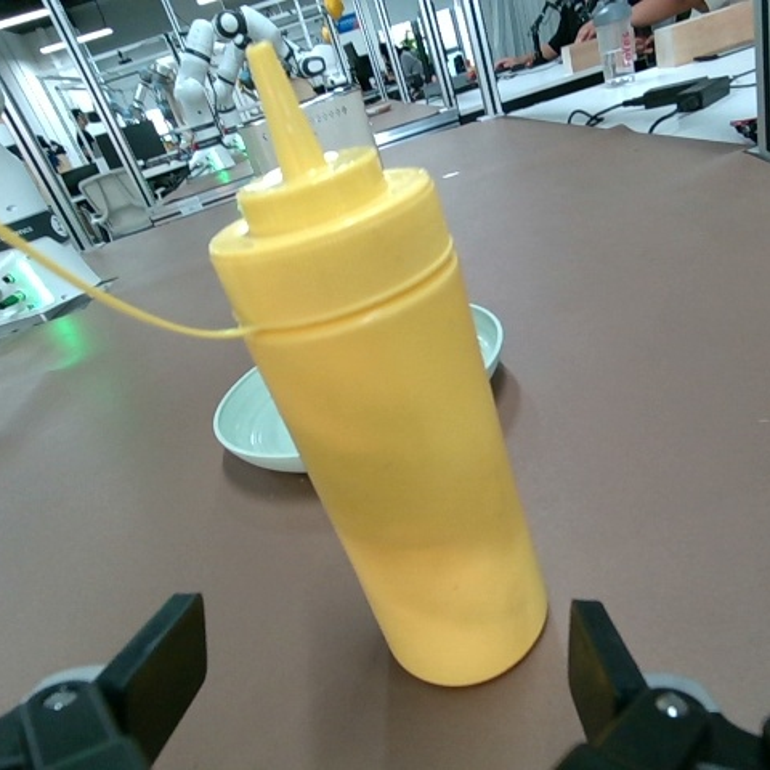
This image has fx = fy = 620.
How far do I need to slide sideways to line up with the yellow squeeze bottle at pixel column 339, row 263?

Left 1.1 cm.

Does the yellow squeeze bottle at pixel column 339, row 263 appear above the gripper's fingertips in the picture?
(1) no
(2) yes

2

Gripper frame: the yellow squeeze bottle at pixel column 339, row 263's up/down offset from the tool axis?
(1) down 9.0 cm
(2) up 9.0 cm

2

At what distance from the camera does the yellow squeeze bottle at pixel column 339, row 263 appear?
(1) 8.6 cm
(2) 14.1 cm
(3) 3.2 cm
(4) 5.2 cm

2

